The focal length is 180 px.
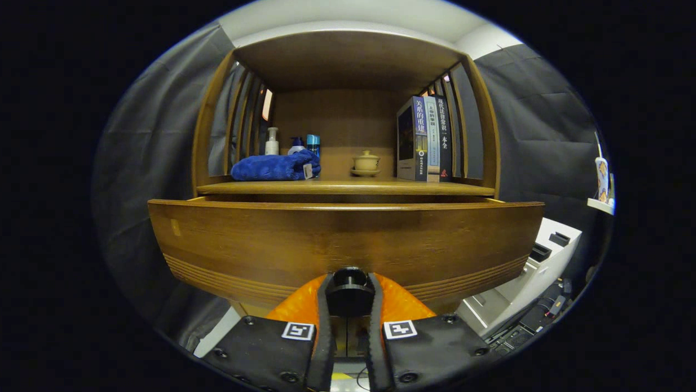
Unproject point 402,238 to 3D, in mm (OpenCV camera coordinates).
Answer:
(45, 40, 141)

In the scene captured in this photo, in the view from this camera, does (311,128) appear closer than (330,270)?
No

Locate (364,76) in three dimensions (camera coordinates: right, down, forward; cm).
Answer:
(5.0, -44.5, 46.5)

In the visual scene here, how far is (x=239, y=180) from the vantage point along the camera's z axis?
0.366 metres

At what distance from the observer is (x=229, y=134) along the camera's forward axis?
1.151 feet

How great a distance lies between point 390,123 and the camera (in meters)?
0.583

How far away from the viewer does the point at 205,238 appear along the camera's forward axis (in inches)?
5.48

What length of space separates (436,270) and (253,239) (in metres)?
0.176

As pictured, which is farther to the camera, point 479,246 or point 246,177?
point 246,177

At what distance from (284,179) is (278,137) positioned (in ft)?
1.115

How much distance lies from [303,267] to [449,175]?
0.411 meters

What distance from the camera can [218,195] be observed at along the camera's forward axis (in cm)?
25.0

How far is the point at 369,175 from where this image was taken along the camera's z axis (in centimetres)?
51.7

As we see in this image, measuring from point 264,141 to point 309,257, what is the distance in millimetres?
547

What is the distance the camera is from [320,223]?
13.8 centimetres

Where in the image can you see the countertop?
(347, 188)

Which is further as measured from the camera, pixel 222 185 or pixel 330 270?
pixel 222 185

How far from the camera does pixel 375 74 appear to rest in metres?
0.441

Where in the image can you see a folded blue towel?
(275, 167)

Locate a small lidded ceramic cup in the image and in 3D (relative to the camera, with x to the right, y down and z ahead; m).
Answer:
(366, 162), at (0.053, -0.110, 0.502)
